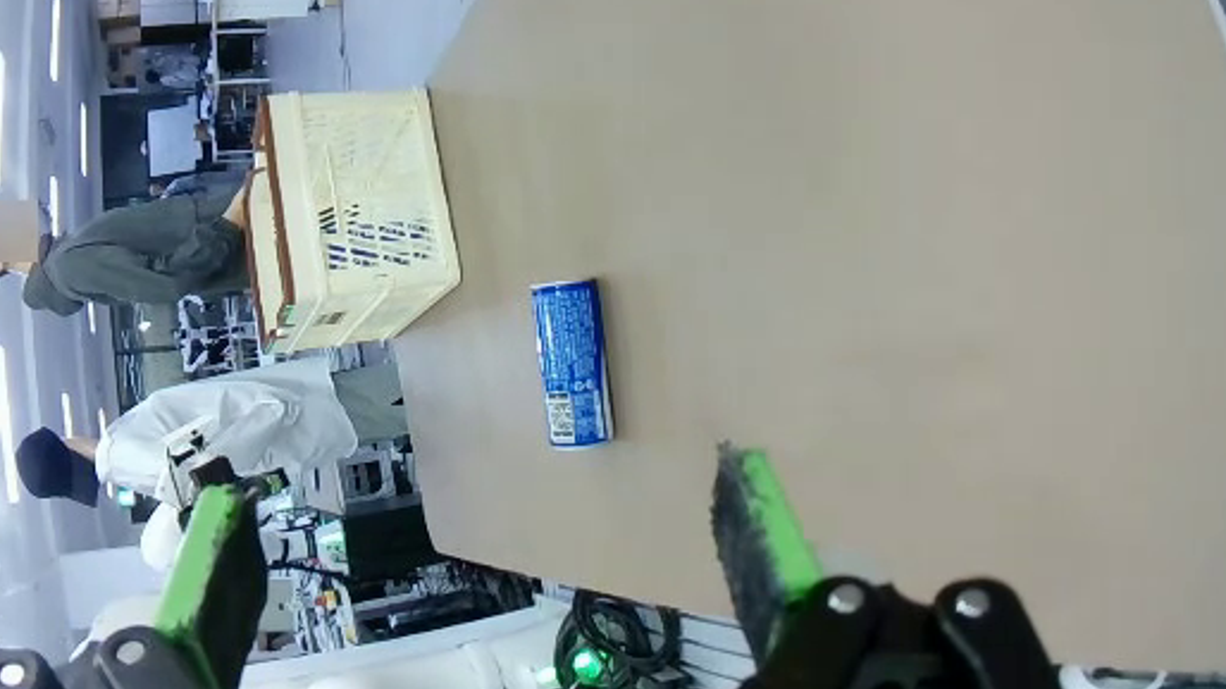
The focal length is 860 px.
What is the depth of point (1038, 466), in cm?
31.1
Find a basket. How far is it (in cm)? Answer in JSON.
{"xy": [356, 220], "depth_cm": 96.0}
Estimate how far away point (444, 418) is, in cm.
111.2
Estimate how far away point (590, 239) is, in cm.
68.8
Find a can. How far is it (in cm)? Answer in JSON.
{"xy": [568, 363], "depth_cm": 66.3}
